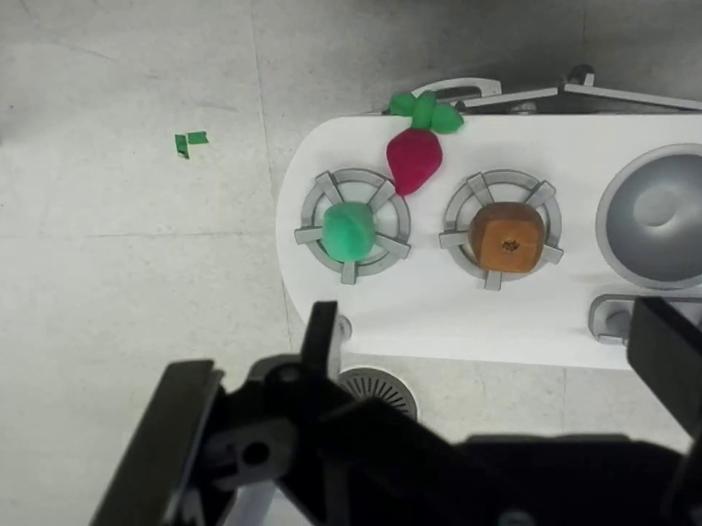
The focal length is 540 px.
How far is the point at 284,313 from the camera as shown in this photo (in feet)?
4.28

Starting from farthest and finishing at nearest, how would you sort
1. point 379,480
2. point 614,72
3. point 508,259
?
1. point 614,72
2. point 508,259
3. point 379,480

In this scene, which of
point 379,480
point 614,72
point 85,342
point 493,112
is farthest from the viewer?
point 85,342

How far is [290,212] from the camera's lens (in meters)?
0.68

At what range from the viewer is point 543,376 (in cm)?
114.6

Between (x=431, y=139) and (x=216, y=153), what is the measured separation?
739 millimetres

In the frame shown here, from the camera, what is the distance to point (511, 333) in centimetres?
66.3

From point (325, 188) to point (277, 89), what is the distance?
1.925 ft

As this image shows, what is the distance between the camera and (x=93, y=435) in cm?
157.1

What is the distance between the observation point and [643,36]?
3.108 feet

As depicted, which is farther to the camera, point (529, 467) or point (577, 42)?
point (577, 42)

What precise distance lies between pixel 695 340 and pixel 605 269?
53.3 cm

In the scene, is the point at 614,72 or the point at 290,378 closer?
the point at 290,378

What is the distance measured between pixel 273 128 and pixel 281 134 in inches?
0.83

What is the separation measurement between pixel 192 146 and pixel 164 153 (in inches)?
2.78

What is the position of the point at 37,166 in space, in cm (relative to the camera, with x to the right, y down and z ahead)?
(-73.6, -22.7, 133.0)

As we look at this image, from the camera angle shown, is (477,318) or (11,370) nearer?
(477,318)

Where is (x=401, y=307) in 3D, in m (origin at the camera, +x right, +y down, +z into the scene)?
(0.066, 0.058, 0.686)

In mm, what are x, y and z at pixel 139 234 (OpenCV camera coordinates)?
(-504, -67, 1329)

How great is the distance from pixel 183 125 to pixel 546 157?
871 mm

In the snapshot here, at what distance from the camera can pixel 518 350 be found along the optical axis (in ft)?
2.19

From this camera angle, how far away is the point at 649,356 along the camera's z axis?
0.14 metres

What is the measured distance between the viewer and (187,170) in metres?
1.24
